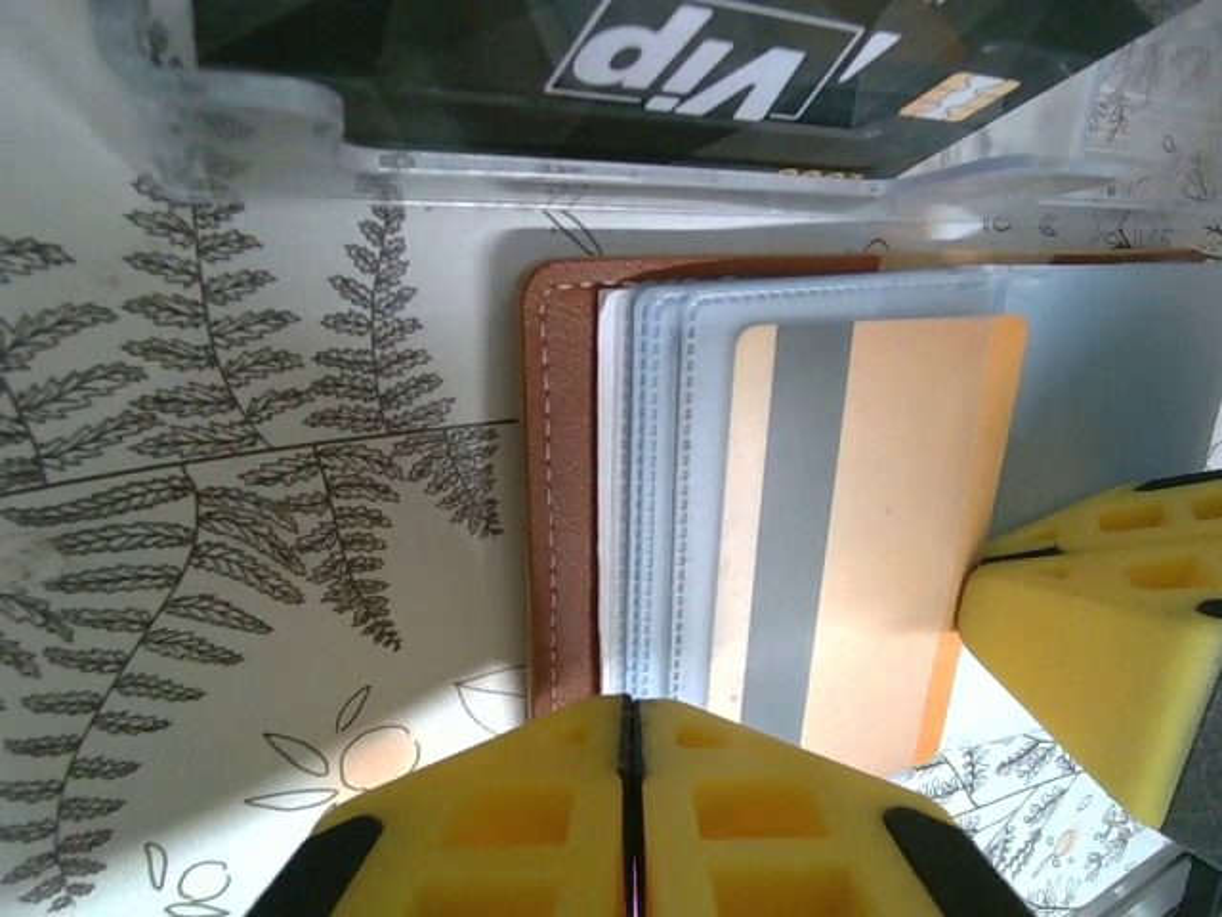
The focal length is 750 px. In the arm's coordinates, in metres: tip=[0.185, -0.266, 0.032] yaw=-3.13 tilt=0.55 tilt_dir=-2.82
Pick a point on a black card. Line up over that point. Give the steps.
Black card: at (726, 50)
Spot straight below the gripper: (579, 676)
Gap right in the image ≈ 0.004 m
Gap up in the image ≈ 0.076 m
Image right, in the arm's axes = (cos(yaw), sin(yaw)) = (cos(-3.13), sin(-3.13)) = (-1.000, -0.012)
Image up, in the arm's axes = (-sin(yaw), cos(yaw)) = (0.012, -1.000)
Move = gap right × image right + gap up × image up = 0.004 × (-1.000, -0.012) + 0.076 × (0.012, -1.000) = (-0.003, -0.076) m
Target = tip + move = (0.185, -0.266) + (-0.003, -0.076) = (0.182, -0.342) m
Distance to move = √((-0.003)² + (-0.076)²) = 0.076 m
Lined up before the move (within 0.02 m)? 0.076 ≥ 0.02, so no
